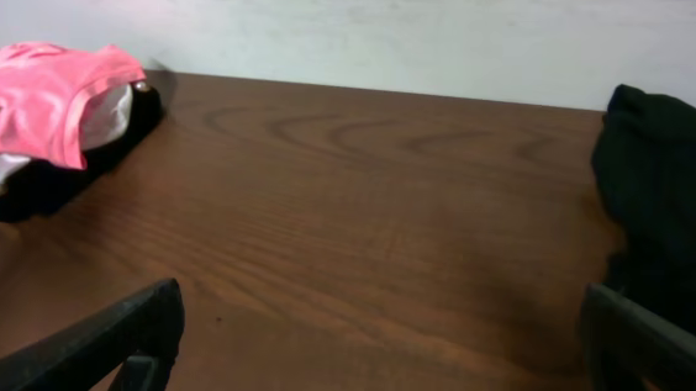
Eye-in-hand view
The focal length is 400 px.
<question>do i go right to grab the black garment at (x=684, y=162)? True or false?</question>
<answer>true</answer>
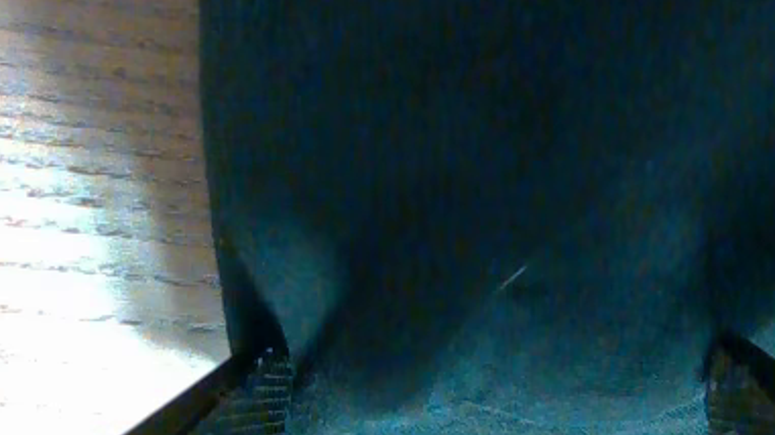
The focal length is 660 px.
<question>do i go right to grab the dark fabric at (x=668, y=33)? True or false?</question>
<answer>true</answer>
